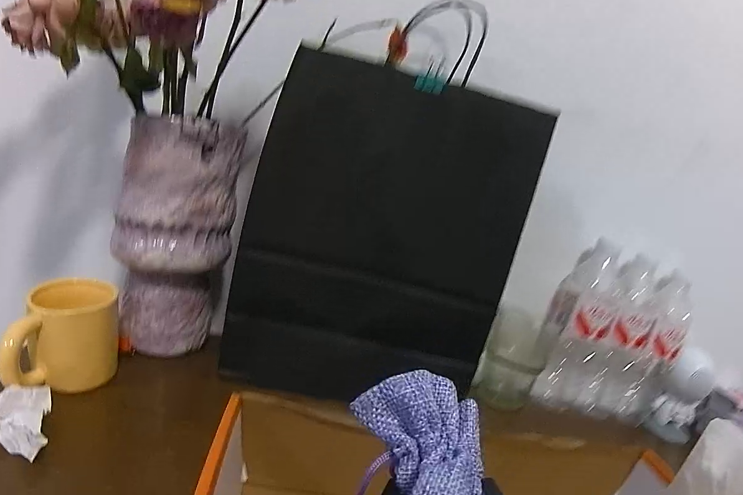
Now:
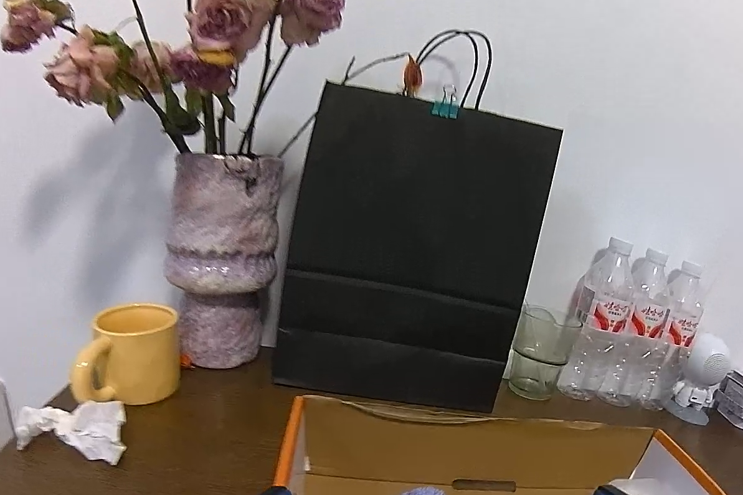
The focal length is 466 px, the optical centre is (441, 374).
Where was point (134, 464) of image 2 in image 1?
[58, 460]
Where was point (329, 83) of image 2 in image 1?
[302, 48]
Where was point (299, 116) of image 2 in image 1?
[267, 81]
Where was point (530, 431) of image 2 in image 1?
[503, 447]
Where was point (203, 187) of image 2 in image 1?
[156, 151]
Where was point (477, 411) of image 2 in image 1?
hidden
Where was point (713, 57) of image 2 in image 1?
[719, 59]
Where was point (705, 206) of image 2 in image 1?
[700, 213]
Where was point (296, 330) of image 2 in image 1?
[248, 317]
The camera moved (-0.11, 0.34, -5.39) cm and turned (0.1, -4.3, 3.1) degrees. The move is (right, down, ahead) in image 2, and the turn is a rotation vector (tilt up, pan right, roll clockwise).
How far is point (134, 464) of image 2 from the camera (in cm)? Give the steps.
Match in image 1: (58, 460)
Lens distortion: too large to triangulate
Depth by eye: about 31.9 cm
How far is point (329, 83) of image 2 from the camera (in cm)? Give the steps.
Match in image 1: (302, 48)
Lens distortion: too large to triangulate
Depth by eye: about 39.0 cm
